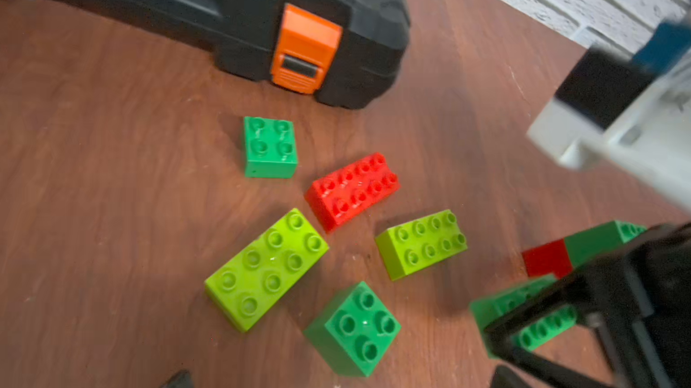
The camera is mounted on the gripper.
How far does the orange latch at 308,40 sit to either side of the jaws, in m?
left: 0.024

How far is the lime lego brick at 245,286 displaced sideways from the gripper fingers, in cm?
left: 5.2

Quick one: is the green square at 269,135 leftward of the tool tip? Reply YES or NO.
YES

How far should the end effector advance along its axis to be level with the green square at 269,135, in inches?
5.3

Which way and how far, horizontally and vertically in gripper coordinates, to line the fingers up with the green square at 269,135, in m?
left: 0.050 / up: 0.037

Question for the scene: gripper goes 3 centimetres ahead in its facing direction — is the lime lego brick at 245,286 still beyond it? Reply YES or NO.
YES

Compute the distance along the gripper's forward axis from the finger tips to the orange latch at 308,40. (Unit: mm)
153

